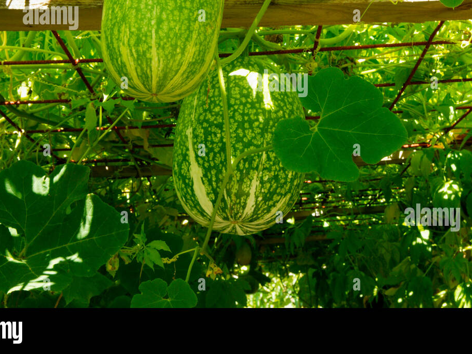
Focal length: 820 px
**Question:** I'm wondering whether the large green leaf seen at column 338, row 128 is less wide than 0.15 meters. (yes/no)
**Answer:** no

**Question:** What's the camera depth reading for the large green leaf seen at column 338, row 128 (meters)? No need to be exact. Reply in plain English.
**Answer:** I'd say 1.3 meters.

